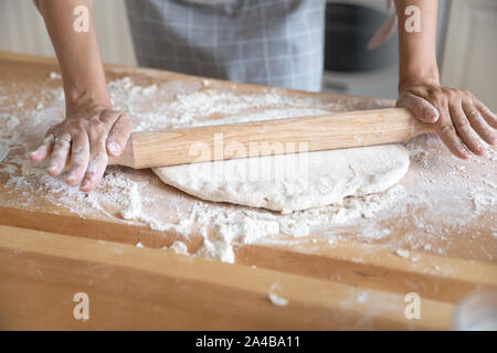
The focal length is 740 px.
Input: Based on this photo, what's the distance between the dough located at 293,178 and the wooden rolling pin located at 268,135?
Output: roughly 2.5 in
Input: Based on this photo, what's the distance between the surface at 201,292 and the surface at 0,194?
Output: roughly 11.5 in
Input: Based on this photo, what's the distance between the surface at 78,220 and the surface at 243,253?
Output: roughly 7.6 in
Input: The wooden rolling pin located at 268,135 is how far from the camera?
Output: roughly 35.2 in
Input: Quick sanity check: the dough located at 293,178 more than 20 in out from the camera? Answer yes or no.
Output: yes
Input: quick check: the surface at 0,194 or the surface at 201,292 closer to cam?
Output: the surface at 201,292
